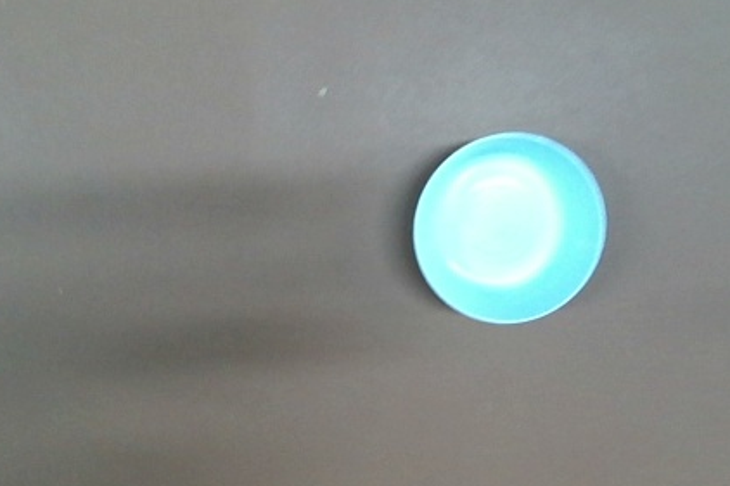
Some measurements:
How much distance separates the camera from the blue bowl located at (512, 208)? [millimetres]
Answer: around 448mm
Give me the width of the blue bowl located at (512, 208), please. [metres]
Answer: around 0.122m
